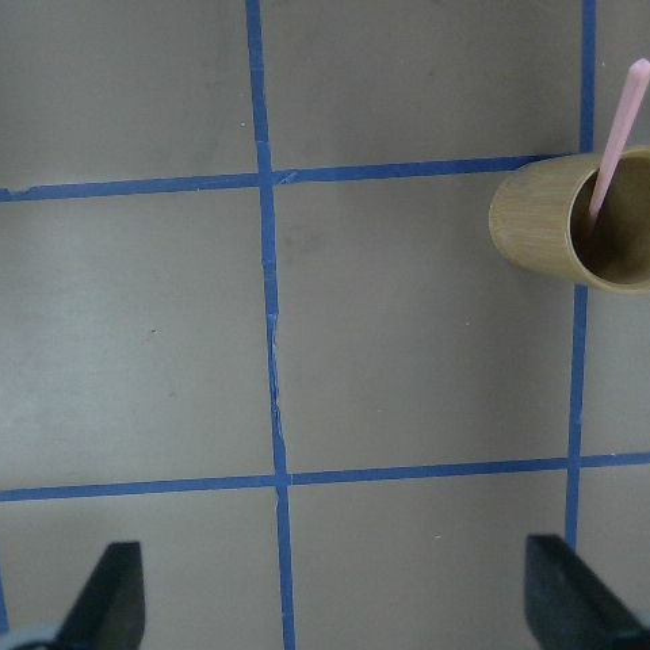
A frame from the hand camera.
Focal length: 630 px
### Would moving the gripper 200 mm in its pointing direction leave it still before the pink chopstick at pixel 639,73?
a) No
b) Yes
a)

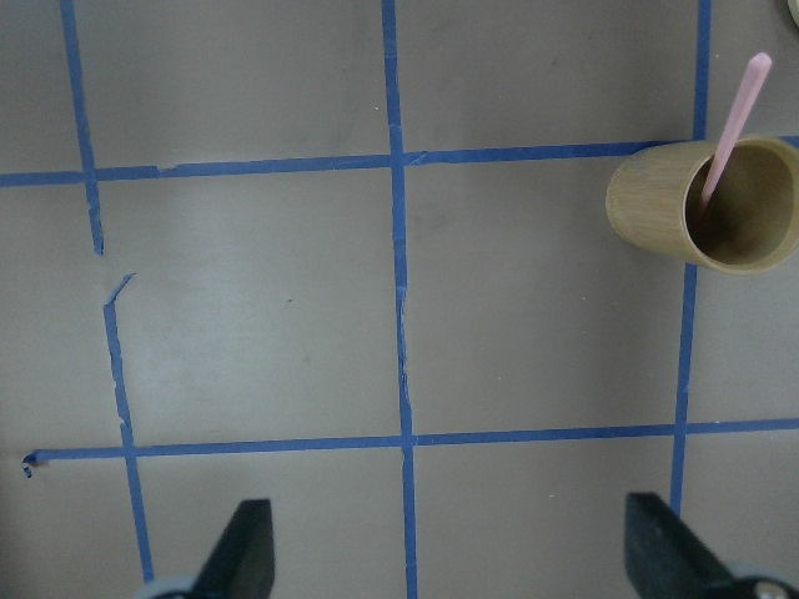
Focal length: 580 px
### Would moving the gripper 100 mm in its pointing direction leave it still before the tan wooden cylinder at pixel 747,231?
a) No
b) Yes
b)

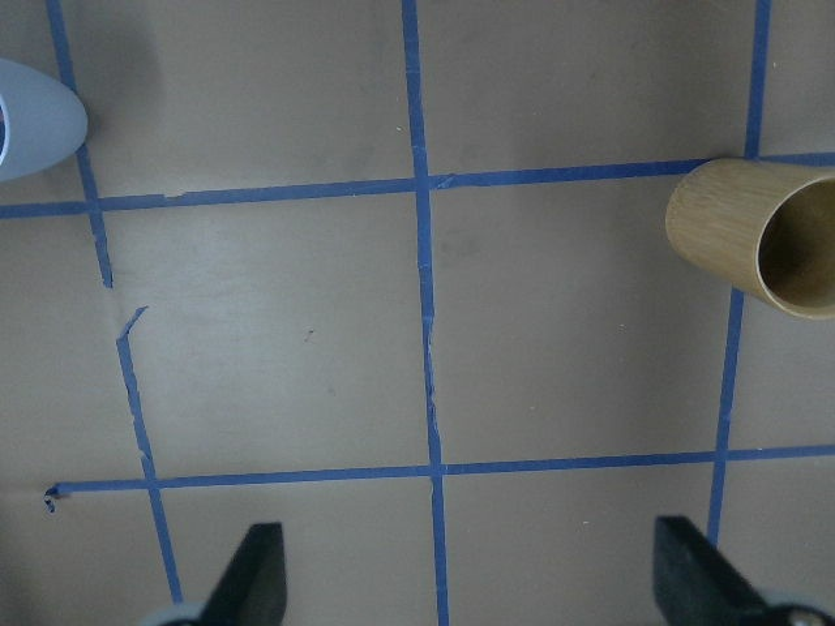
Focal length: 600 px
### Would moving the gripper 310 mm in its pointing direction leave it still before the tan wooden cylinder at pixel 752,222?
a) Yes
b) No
b)

